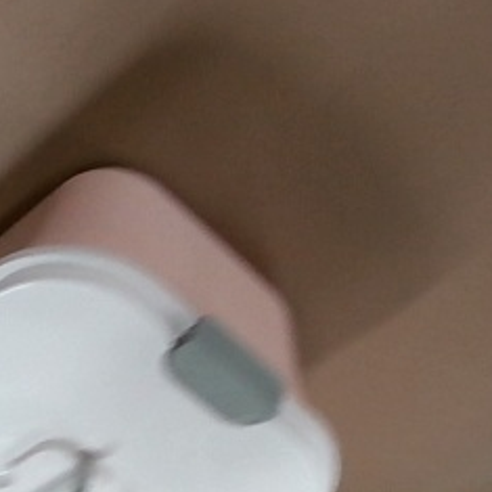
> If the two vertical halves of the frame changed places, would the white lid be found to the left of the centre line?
no
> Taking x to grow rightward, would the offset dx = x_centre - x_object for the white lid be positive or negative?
positive
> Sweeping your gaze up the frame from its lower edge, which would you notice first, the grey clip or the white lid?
the white lid
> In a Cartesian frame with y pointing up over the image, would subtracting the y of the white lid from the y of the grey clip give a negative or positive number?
positive
